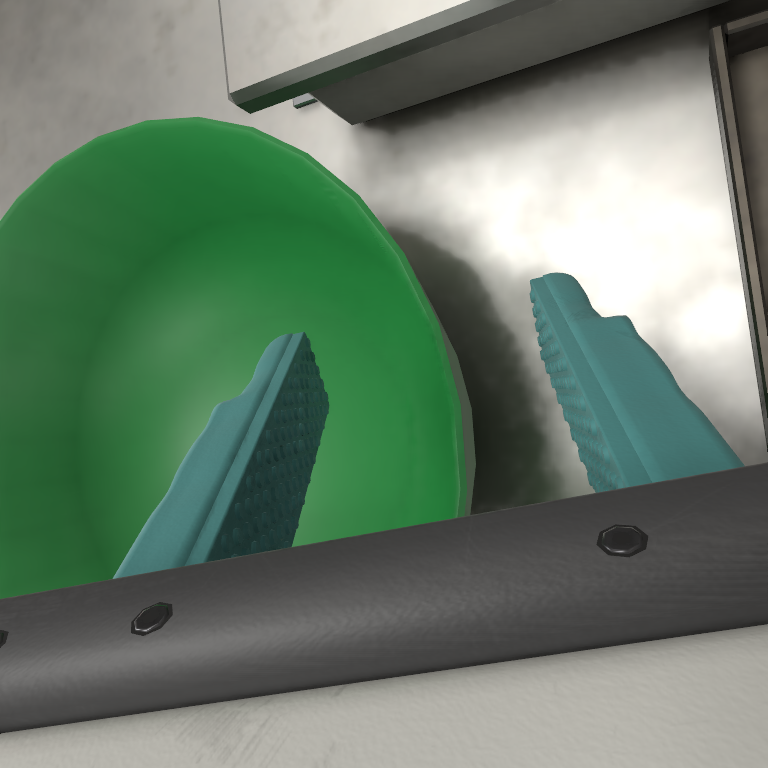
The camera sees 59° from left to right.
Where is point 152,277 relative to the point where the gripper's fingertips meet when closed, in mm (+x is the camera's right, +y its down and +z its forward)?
(-111, -35, 107)

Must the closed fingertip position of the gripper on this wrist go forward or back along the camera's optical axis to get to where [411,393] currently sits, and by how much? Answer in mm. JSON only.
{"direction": "forward", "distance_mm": 80}

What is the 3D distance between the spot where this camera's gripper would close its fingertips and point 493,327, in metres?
0.083

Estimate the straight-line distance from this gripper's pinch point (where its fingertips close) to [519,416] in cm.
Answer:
8.5

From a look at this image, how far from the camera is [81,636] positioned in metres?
0.074

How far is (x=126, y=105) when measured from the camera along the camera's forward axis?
1.127 ft

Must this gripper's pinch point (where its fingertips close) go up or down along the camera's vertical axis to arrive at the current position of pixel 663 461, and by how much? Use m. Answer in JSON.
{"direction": "down", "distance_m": 0.021}

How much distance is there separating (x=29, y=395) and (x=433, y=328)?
20.1 centimetres

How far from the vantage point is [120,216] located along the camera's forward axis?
0.262m

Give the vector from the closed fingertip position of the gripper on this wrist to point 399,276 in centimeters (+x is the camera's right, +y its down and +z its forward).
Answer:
(-0.6, -2.6, 4.7)

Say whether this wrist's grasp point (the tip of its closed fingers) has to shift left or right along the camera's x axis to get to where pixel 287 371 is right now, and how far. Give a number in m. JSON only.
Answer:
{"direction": "left", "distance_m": 0.034}

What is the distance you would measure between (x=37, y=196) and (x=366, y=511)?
0.564ft

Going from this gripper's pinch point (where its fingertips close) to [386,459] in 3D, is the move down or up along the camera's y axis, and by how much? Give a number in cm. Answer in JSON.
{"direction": "down", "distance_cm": 4.1}

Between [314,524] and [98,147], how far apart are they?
0.167 metres

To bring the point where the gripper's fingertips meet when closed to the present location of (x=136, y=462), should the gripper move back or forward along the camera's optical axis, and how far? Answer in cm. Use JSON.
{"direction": "forward", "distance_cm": 12.8}

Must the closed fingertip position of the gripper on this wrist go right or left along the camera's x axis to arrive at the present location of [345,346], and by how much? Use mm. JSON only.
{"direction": "left", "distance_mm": 27}

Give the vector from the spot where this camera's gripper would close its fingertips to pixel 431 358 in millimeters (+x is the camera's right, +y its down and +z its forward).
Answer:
(6, 1, 56)

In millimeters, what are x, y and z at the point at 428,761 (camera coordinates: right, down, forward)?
(3, 28, 50)

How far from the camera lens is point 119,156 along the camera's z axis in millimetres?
233

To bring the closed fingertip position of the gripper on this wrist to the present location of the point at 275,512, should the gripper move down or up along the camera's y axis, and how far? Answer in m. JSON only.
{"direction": "down", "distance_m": 0.036}
